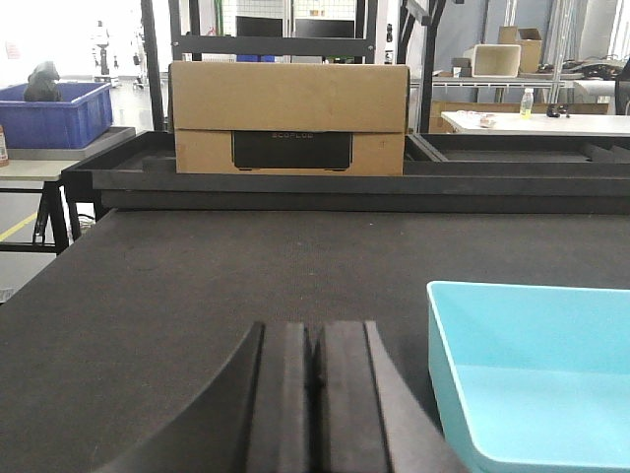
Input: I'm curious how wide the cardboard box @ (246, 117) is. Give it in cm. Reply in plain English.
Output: From the image, the width of the cardboard box @ (246, 117) is estimated at 21.8 centimeters.
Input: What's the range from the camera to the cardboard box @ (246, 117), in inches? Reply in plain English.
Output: The cardboard box @ (246, 117) is at a depth of 38.4 inches.
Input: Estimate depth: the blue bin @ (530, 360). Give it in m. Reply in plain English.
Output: The distance from the camera to the blue bin @ (530, 360) is 0.546 meters.
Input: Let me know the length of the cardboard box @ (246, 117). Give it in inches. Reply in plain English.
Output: At full length, the cardboard box @ (246, 117) measures close to 18.3 inches.
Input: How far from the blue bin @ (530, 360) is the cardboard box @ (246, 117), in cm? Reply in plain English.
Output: The 3D distance between the cardboard box @ (246, 117) and the blue bin @ (530, 360) comes to 66.8 centimeters.
